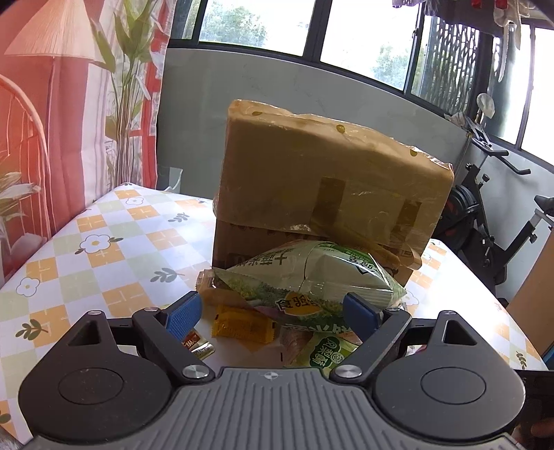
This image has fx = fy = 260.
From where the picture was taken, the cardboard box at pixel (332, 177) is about 271 mm away.
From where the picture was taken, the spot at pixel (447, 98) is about 1545 mm away.
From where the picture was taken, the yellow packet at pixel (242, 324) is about 278 mm away.
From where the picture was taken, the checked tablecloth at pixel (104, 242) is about 357 mm away.
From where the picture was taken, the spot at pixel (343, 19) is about 1214 mm away.
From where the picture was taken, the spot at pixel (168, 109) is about 1282 mm away.
